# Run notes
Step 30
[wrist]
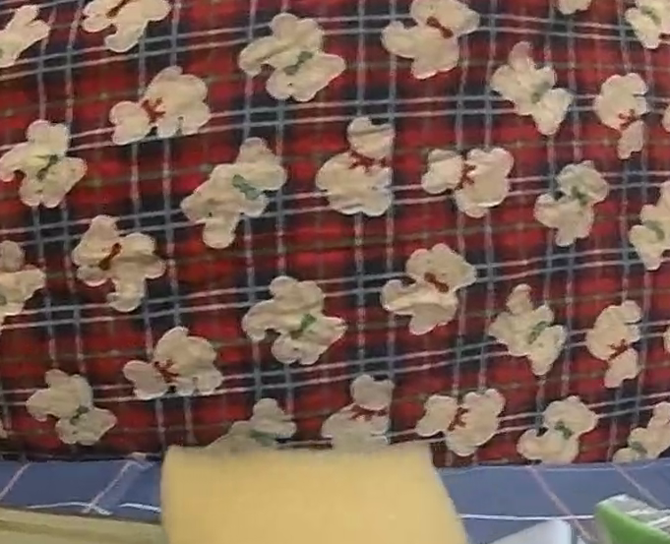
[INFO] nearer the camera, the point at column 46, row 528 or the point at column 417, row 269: the point at column 46, row 528
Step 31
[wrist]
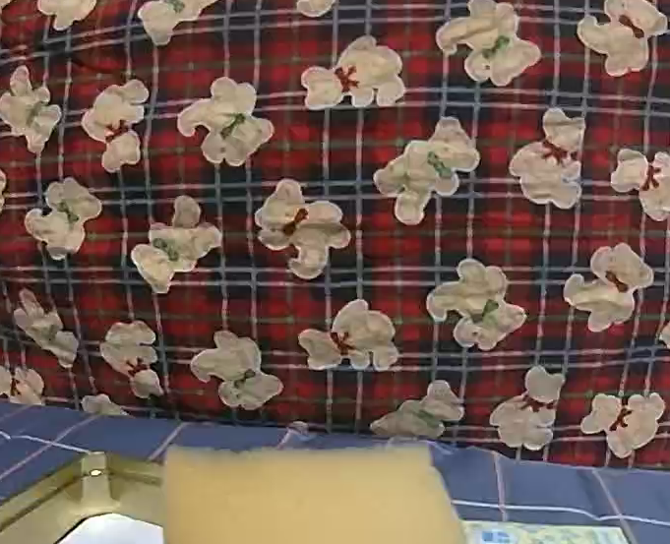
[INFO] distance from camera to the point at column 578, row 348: 45.4 cm
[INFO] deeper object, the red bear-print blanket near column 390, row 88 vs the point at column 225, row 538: the red bear-print blanket near column 390, row 88
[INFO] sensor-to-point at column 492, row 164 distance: 43.9 cm
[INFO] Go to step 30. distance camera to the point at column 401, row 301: 47.6 cm
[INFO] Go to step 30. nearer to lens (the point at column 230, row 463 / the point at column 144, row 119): the point at column 230, row 463
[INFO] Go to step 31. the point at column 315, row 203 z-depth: 45.6 cm
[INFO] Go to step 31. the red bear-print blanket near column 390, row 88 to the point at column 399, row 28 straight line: 5.0 cm
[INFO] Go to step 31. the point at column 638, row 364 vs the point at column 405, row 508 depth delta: 34.2 cm
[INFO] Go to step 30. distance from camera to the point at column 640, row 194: 49.9 cm
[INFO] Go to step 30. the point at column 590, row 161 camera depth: 48.4 cm
